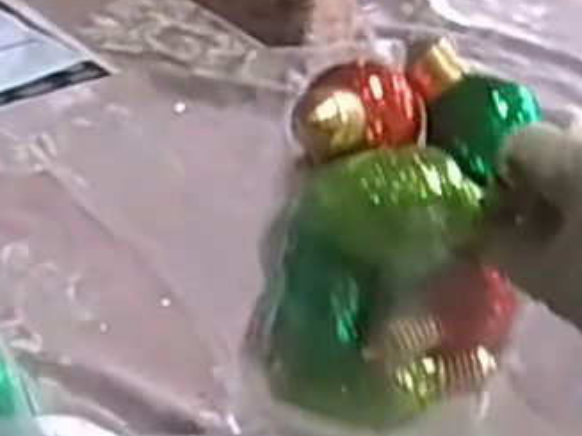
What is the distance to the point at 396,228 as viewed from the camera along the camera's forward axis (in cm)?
46.3

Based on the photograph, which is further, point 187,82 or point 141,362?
point 187,82

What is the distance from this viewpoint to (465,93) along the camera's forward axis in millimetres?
502

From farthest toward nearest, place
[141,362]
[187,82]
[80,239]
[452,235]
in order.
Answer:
[187,82] > [80,239] > [141,362] > [452,235]

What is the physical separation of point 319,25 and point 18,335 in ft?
1.70

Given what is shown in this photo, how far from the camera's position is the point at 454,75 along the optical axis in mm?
508

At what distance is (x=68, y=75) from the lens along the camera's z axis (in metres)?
1.07

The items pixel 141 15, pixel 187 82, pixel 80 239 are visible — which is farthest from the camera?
pixel 141 15

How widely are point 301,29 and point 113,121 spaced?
236 millimetres

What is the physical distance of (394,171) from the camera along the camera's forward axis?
18.42 inches

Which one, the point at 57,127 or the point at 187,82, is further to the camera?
the point at 187,82

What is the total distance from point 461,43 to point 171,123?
0.39m

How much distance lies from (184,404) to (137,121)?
0.39m

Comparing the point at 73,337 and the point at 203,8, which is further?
the point at 203,8

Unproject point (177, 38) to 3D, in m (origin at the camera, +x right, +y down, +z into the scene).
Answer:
(-0.116, -0.183, 1.190)

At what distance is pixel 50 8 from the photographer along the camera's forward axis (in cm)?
123.2

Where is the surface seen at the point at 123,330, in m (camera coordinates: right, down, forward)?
(-0.111, 0.075, 0.773)

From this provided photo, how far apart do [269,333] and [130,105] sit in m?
0.56

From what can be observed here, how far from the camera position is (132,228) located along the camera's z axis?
0.88m

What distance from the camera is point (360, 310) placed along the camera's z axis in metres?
0.49

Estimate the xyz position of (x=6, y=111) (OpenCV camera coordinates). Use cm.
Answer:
(-24.4, -9.1, 99.9)

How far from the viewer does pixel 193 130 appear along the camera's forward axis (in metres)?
1.02

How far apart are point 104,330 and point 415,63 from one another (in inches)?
13.48
